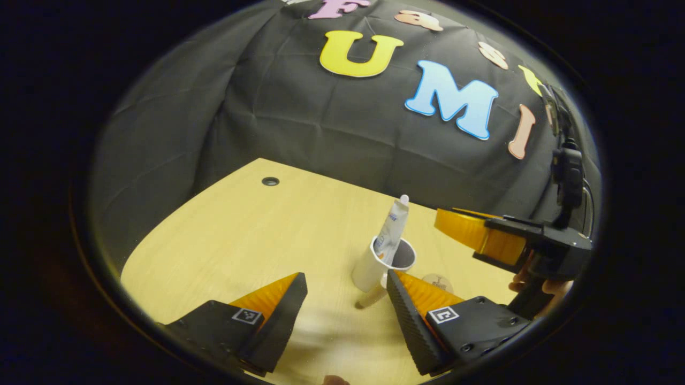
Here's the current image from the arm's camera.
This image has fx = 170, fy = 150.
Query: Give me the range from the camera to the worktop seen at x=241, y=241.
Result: around 30.0 cm
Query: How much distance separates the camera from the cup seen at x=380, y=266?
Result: around 23.2 cm
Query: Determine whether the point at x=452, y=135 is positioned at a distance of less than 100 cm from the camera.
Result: yes
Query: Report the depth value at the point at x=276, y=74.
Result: around 52.8 cm
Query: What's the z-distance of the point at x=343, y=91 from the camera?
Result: around 55.3 cm
